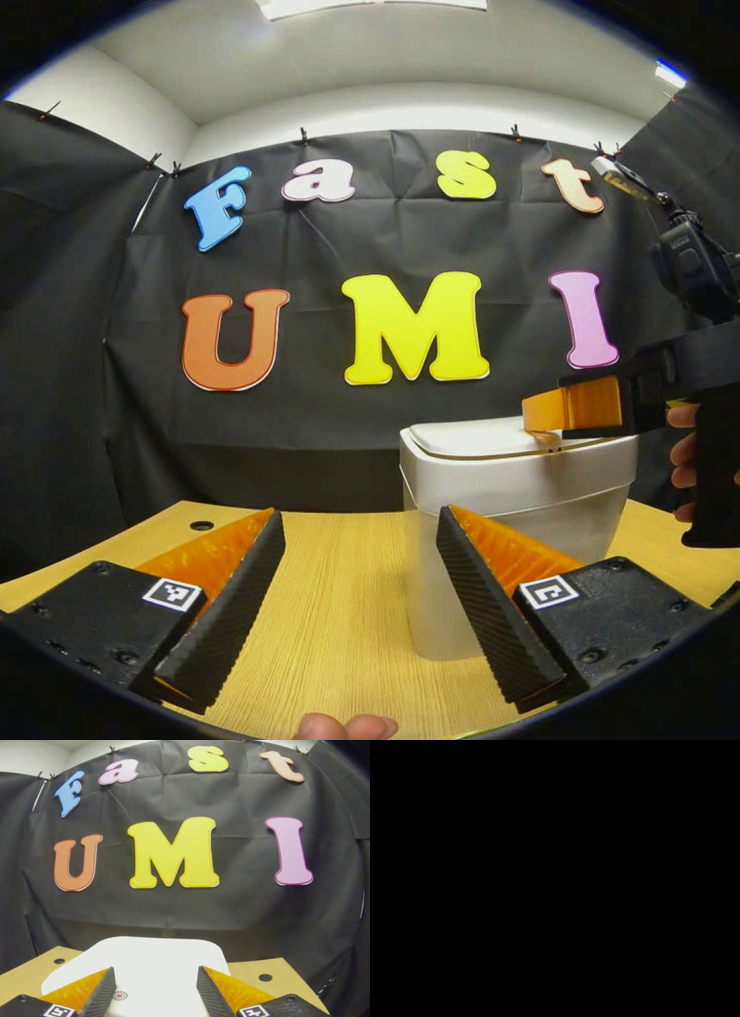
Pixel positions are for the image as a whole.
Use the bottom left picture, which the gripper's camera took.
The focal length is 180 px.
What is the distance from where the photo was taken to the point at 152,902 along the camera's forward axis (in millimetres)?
637

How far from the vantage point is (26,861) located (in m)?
0.681

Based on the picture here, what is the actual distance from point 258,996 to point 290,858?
599mm

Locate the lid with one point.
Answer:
(156, 957)

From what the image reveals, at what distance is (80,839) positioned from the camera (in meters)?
0.687

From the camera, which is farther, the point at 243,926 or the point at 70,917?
the point at 70,917

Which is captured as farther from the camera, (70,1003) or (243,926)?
(243,926)

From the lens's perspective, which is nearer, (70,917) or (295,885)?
(295,885)

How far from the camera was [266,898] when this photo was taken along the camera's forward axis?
1.866ft

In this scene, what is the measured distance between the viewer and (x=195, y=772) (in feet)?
2.076

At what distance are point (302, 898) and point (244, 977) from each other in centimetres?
39.5

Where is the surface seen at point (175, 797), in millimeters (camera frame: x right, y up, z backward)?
(-25, 380, -635)

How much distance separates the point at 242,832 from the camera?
59.3cm

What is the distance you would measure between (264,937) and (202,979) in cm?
56.3

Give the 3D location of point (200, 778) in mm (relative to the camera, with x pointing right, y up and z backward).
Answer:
(88, 498, -628)

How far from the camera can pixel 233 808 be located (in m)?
0.605

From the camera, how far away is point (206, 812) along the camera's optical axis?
0.617 metres

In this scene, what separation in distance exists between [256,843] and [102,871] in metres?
0.625
